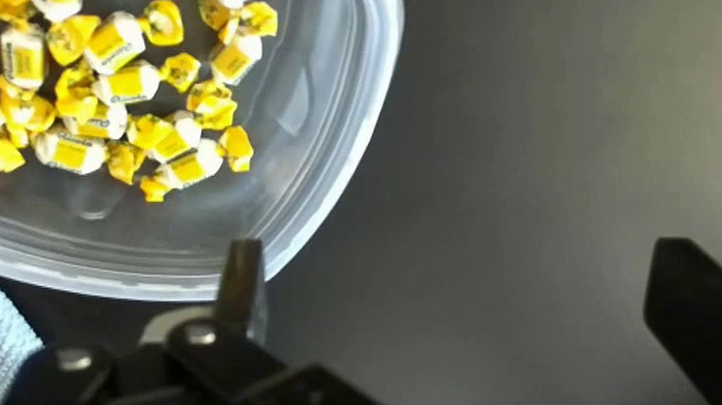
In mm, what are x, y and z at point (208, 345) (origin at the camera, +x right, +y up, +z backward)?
(-24, -23, -112)

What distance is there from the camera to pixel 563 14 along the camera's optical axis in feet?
0.99

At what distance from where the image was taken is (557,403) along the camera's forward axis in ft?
1.60

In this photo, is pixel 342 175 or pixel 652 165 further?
pixel 652 165

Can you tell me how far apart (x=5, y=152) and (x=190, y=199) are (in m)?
0.08

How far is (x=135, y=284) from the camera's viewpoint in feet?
0.96

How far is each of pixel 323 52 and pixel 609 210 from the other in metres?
0.19

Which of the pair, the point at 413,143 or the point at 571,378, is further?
the point at 571,378

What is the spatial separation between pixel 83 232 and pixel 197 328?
0.687 feet

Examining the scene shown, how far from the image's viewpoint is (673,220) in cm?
39.4

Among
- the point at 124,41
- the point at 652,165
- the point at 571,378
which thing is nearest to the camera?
the point at 124,41

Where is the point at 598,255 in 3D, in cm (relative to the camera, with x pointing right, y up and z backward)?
(13.1, -3.0, -40.1)

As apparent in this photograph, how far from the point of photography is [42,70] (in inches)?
10.34

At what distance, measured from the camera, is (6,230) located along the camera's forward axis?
0.29 meters

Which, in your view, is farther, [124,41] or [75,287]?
[75,287]

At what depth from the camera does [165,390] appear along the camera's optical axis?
0.364ft

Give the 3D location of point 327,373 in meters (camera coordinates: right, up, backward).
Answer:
(-0.005, -0.024, -0.098)

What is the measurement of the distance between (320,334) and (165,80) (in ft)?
0.59

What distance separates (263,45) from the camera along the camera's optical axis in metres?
0.28

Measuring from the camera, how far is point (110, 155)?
0.30m

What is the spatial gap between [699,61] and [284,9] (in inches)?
7.55

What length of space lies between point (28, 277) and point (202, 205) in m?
0.08

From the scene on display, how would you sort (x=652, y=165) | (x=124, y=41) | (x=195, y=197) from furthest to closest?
(x=652, y=165) → (x=195, y=197) → (x=124, y=41)
